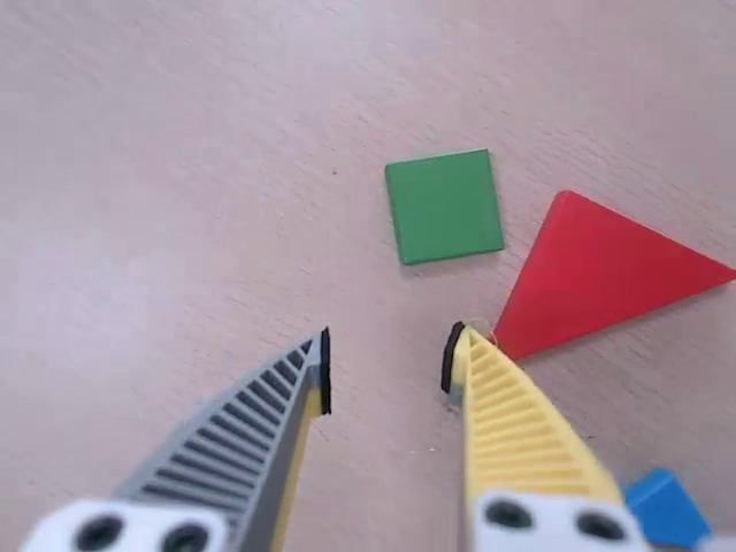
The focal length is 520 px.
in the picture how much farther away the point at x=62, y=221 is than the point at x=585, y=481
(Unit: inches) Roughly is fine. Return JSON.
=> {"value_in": 4}
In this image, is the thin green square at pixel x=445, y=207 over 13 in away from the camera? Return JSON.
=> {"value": false}
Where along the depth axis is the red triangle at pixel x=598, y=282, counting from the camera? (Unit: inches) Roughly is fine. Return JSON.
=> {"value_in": 7}
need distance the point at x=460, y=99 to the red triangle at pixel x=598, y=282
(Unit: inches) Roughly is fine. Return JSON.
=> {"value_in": 3}
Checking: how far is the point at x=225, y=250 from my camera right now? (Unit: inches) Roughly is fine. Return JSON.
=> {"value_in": 7}
